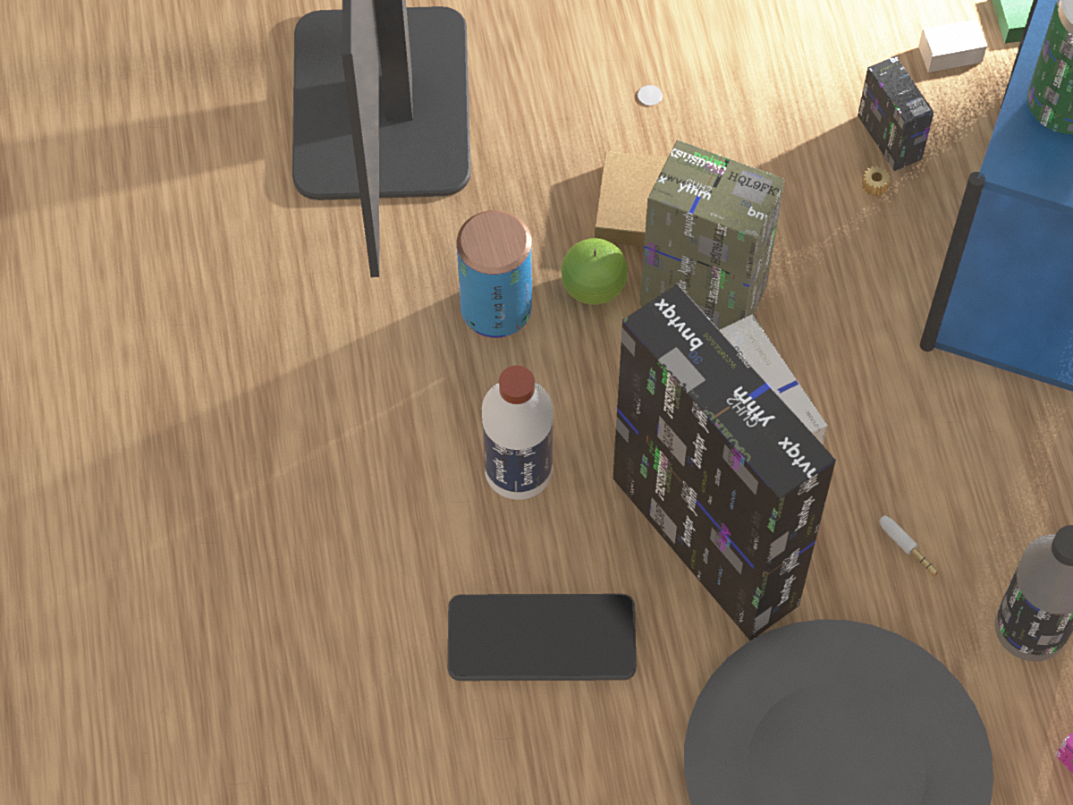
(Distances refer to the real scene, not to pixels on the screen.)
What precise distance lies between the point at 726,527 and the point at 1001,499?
0.313m

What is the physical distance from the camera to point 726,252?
1.989 metres

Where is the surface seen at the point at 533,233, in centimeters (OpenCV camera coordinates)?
(-0.3, -15.9, 216.8)

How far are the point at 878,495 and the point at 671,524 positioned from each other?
19.8 cm

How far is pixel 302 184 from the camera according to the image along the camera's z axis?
7.161 feet

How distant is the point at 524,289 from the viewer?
2059 millimetres

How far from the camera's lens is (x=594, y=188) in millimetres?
2192

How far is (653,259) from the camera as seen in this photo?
205.1 centimetres

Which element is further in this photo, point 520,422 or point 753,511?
point 520,422

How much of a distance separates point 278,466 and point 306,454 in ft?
0.088

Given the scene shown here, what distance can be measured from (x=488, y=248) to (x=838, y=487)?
37.6 centimetres

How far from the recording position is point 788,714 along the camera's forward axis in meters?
1.940

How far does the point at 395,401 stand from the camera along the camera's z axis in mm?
2085

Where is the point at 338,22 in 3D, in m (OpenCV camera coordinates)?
(-0.196, -0.375, 2.271)

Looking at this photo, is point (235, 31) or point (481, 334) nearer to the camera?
point (481, 334)

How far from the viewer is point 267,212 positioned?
7.152ft

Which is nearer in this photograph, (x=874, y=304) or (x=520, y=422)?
(x=520, y=422)
